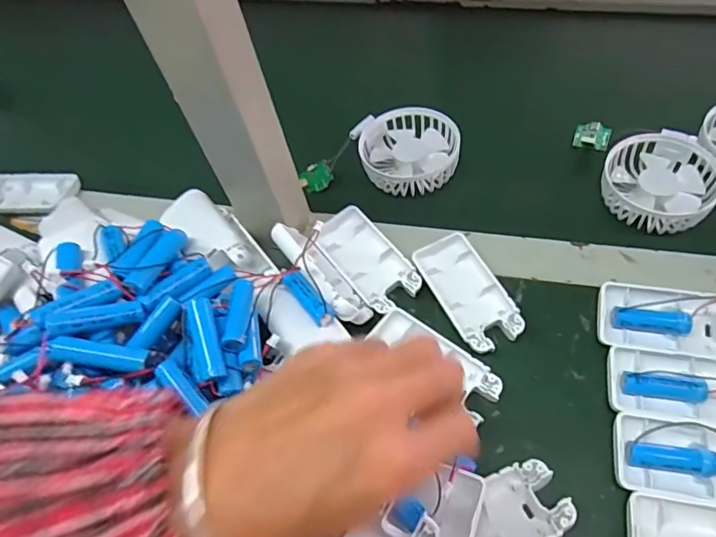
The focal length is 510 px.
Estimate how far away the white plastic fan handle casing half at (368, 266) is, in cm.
39.3
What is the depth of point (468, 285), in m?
0.366
